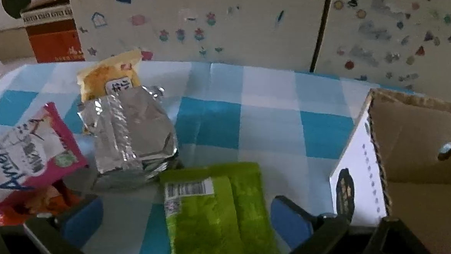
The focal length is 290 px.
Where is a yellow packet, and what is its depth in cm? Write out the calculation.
Pixel: (114, 74)
Endpoints: (79, 86), (136, 67)
Size in the image = √((136 - 79)² + (86 - 67)²) = 60 px
True size ≈ 5.7 cm
Depth = focal length × true size / size in the image = 290 × 5.7 / 60 = 27.6 cm
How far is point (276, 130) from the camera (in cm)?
23.1
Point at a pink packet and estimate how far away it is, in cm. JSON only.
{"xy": [17, 163], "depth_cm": 16.8}
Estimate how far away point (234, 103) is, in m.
0.255
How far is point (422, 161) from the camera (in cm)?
15.9
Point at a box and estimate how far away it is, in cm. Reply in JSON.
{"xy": [47, 19], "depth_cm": 46.2}
